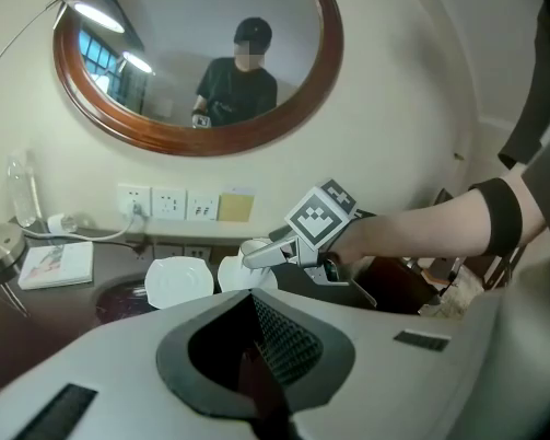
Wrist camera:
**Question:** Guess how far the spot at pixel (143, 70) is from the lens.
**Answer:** I'd estimate 0.204 m.

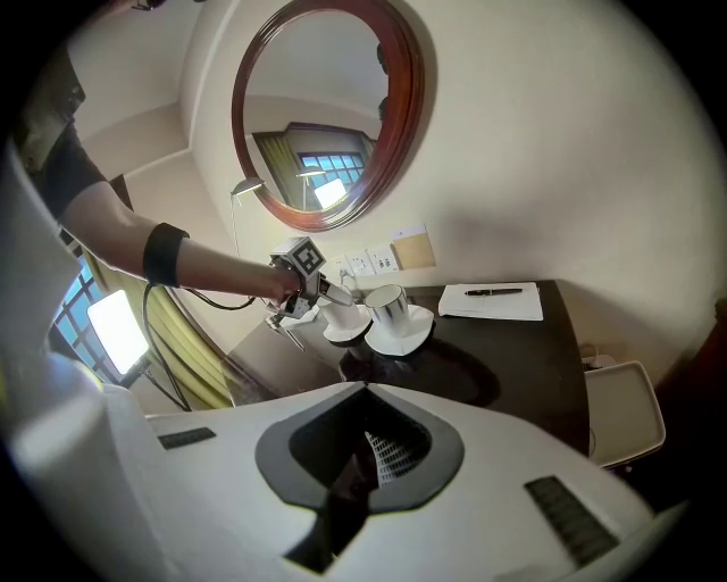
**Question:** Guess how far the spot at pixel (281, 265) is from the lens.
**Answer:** I'd estimate 0.305 m.

